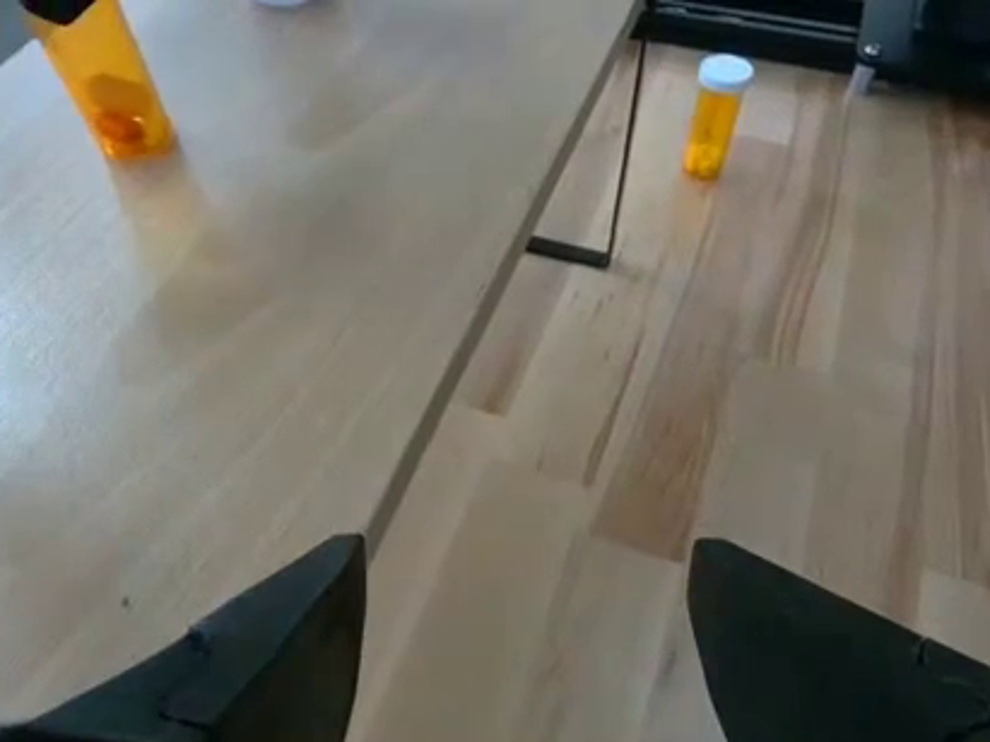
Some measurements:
Drag the orange bottle @ (138, 119) horizontally toward the nearest side edge of the frame. Which of its sides is at the back, left or right? Return JSON. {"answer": "right"}
Which side edge of the frame is the orange bottle @ (138, 119) closest to: left or right? Return JSON. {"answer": "left"}
